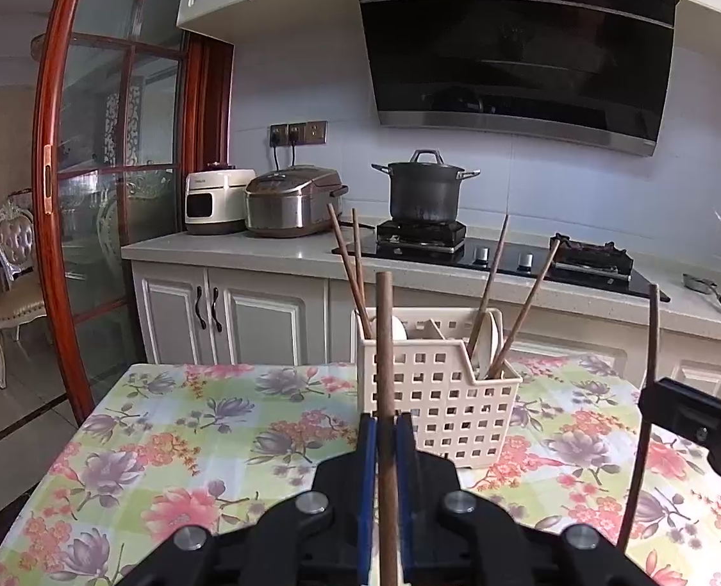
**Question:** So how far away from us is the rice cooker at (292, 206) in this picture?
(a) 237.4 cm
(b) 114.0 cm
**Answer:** b

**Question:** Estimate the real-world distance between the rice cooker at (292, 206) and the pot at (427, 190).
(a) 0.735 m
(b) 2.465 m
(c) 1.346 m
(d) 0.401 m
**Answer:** d

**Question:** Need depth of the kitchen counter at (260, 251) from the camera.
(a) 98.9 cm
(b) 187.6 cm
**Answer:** a

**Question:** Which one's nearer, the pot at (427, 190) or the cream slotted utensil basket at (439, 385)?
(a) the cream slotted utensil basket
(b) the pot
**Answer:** a

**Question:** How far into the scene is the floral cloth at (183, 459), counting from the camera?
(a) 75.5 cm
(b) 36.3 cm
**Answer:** b

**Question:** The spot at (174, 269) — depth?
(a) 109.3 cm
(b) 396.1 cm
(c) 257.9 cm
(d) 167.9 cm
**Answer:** a

